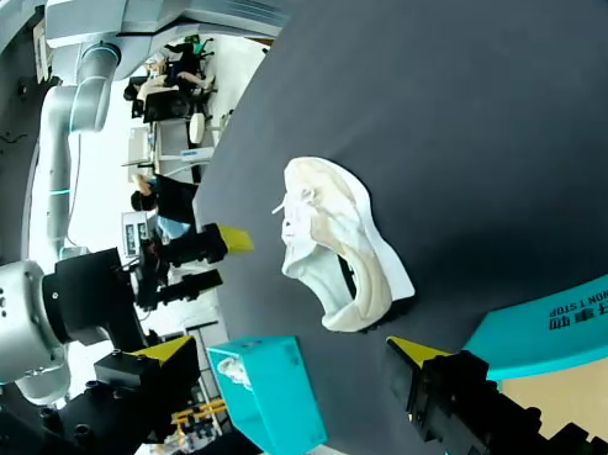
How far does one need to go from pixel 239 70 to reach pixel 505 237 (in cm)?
298.0

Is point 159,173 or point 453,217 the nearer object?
point 453,217

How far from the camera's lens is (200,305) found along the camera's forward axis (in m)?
3.015

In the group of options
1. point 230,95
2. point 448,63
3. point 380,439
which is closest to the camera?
point 448,63

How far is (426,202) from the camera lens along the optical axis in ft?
0.973

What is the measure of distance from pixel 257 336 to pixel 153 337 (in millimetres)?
610

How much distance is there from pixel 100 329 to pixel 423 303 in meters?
0.352

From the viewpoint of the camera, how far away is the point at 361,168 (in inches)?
14.70

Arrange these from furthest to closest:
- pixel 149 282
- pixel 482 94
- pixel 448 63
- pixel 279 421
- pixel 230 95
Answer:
pixel 230 95 > pixel 279 421 > pixel 448 63 > pixel 482 94 > pixel 149 282

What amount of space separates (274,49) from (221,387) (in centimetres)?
100.3

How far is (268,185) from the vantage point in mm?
597

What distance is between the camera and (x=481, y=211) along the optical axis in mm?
239

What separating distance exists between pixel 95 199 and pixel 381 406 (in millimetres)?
3786

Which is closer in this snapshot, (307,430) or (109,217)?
(307,430)

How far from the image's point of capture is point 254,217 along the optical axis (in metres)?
0.668

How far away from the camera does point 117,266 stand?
164mm

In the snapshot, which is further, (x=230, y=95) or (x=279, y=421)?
(x=230, y=95)

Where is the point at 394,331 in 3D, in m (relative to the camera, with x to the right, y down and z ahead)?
(0.134, 0.150, 0.346)

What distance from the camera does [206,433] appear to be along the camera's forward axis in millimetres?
2044

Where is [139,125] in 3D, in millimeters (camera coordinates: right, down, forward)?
(-2636, -1723, 3410)

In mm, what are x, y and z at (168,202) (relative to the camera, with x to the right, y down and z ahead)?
(-1165, -227, 2033)

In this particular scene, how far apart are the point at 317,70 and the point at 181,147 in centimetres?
383.0

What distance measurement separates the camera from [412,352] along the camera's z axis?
0.253 feet
